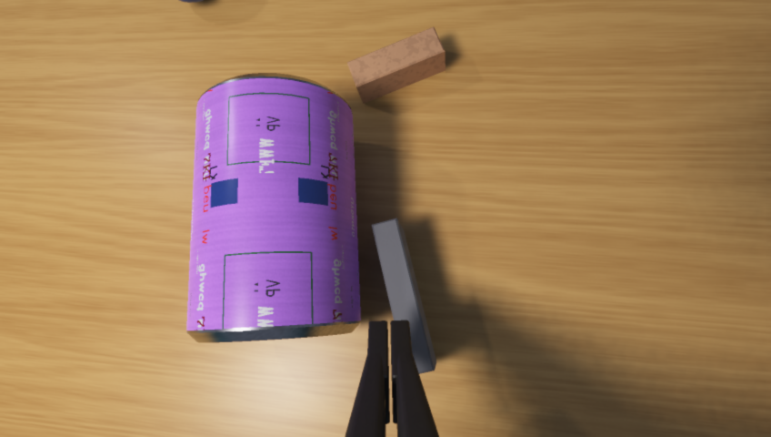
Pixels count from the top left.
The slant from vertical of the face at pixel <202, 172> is 55°.
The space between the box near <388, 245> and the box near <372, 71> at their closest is 3 inches.
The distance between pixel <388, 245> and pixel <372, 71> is 4 inches.
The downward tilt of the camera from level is 75°.
